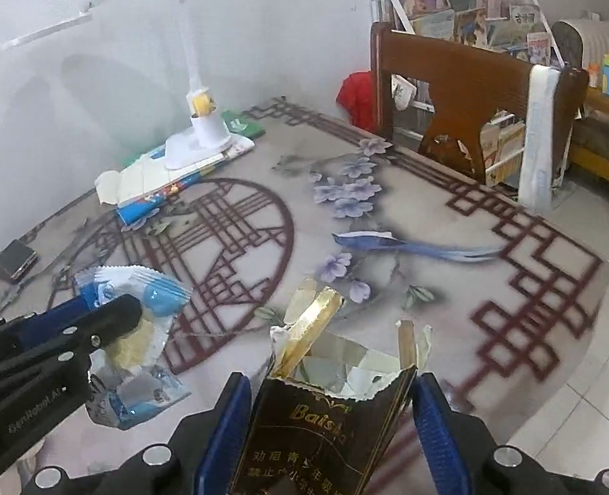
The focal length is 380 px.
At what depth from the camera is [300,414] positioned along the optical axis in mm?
111

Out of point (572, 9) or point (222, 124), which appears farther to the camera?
point (572, 9)

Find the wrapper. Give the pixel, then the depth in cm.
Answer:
[137,341], 17.9 cm

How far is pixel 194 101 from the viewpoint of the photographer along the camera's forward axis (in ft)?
2.23

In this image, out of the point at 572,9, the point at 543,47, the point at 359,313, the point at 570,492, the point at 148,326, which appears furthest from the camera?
the point at 572,9

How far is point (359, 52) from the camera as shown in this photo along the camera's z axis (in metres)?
1.07

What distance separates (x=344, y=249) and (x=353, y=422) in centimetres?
38.3

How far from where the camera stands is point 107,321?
0.16 m

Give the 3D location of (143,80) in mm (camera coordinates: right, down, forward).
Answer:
(-384, -404, 794)

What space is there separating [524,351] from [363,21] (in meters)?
1.06

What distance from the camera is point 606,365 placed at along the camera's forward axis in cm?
93.3

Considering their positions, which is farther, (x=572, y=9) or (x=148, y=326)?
(x=572, y=9)

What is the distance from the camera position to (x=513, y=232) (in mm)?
442

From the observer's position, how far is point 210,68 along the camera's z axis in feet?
2.86

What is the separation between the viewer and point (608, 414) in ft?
2.68

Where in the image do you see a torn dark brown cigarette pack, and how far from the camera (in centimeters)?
[323,441], 10.7 centimeters

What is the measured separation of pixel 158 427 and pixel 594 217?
1902mm

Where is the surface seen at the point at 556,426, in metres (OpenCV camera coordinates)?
(0.736, 0.506, 0.851)

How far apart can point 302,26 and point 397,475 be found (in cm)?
104.7
